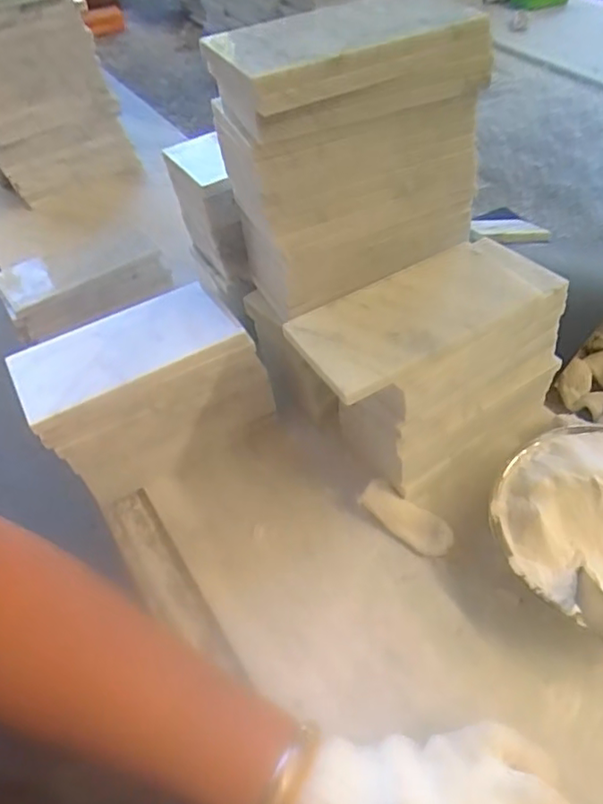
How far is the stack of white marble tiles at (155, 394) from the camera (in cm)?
46.9
